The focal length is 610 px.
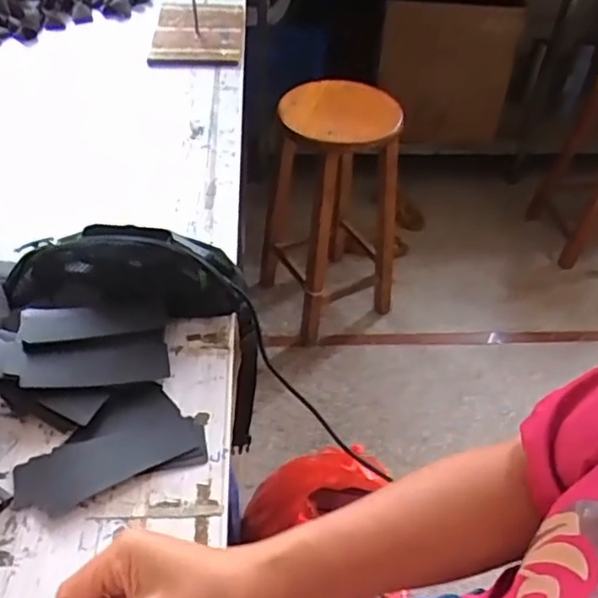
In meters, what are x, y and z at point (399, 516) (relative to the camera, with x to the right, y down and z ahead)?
(0.066, 0.142, 0.403)

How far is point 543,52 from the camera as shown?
2023mm

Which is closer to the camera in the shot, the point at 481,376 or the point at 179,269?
the point at 179,269

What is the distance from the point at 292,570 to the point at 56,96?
1212 mm

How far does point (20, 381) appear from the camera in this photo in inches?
24.50

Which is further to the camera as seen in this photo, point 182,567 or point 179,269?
point 179,269

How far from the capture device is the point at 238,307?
0.724 m

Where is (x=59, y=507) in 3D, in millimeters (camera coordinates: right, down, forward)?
(-227, 197, 580)

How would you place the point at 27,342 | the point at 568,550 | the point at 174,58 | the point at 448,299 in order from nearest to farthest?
the point at 568,550 → the point at 27,342 → the point at 174,58 → the point at 448,299

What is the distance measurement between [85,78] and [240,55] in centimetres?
33.1

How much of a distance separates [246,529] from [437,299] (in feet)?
3.190

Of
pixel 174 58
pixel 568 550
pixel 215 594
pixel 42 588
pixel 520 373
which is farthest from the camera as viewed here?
pixel 520 373

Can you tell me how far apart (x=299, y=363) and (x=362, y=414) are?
0.218 meters

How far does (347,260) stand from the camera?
194.4 centimetres

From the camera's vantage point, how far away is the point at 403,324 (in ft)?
5.943

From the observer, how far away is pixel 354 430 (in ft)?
4.947

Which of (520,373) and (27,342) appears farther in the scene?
(520,373)

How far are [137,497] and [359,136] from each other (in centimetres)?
95.5

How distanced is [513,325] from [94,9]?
4.584 ft

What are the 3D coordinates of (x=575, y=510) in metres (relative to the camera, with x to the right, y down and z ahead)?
(0.147, 0.112, 0.327)

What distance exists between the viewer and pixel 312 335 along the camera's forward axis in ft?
5.706

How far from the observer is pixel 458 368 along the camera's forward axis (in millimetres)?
1696

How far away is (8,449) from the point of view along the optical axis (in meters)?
0.623
